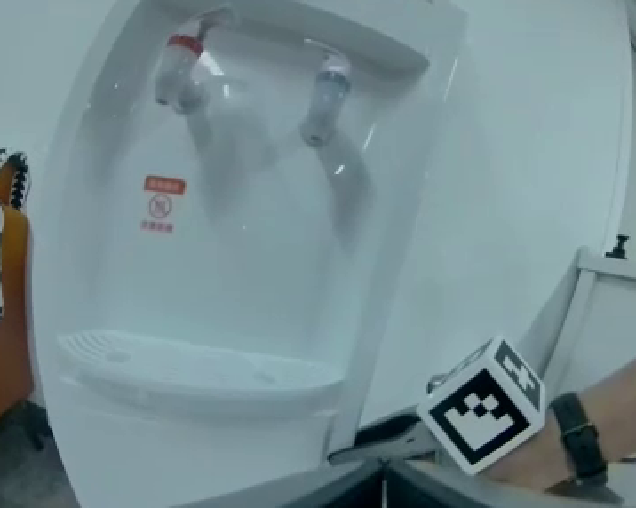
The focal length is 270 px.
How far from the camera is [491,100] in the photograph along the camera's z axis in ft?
1.82

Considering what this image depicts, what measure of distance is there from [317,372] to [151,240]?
175 millimetres

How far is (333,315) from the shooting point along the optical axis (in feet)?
0.76

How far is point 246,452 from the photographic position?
0.23 m

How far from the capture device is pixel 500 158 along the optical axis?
559 mm

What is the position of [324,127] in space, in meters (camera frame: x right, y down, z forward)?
(0.002, -0.094, 0.201)

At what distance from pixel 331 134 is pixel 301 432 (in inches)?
10.79

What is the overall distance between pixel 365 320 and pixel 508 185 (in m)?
0.59

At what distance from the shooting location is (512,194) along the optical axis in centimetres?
56.5

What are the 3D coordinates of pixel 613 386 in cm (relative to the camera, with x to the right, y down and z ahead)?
(21.3, 8.3, 10.2)

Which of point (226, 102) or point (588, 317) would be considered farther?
point (588, 317)

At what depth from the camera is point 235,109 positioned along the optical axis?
22.5cm

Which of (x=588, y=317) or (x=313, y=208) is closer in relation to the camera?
(x=313, y=208)

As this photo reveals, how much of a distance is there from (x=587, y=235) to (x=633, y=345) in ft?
1.28

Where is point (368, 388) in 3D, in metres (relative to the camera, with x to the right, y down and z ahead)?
(0.043, 0.121, 0.219)

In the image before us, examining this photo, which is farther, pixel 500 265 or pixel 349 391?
pixel 500 265

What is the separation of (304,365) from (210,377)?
0.264 feet

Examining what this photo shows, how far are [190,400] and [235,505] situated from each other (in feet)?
0.44

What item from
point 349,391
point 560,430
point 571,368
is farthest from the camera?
point 571,368

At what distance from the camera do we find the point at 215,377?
0.597 ft

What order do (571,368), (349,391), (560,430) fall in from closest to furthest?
(560,430) → (349,391) → (571,368)

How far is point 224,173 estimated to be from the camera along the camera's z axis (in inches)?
8.88

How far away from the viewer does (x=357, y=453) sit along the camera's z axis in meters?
0.20
